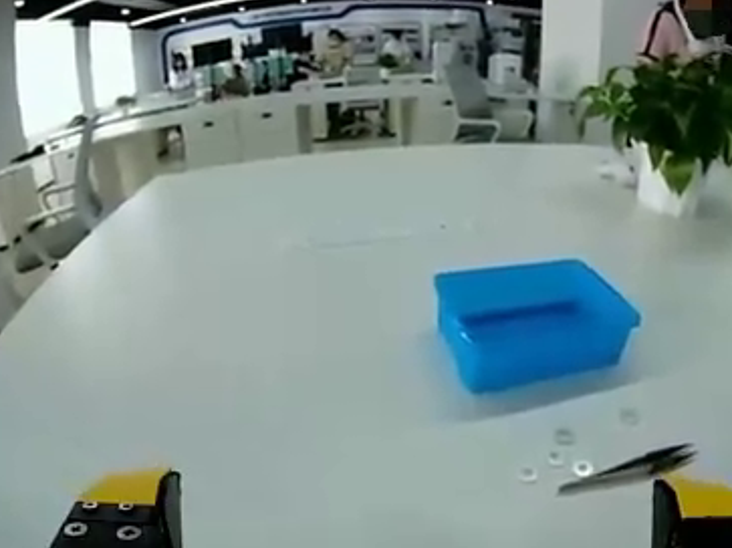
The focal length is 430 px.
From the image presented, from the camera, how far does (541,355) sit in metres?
0.32

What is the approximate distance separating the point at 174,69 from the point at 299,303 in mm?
5946

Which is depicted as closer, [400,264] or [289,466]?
[289,466]

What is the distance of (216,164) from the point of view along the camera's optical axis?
2606 mm

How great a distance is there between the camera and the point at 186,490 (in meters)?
0.27

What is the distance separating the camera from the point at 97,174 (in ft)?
8.78

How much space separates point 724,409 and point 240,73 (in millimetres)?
5598

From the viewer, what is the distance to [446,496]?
0.26 metres

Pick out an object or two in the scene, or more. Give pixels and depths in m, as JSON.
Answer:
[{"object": "container", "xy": [537, 321], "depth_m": 0.413}]

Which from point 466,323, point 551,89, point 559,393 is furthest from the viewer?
point 551,89

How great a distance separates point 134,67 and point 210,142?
4.10m

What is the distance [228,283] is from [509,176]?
630 millimetres

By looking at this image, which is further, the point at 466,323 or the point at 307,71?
the point at 307,71

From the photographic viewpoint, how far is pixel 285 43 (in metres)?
4.96

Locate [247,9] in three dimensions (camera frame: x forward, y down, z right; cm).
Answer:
(495.7, -367.4, -178.5)

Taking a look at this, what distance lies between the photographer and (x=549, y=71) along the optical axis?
3.10 m

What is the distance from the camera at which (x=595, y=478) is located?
0.24 m

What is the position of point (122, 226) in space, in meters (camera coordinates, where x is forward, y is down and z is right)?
(0.760, -0.094, -0.501)
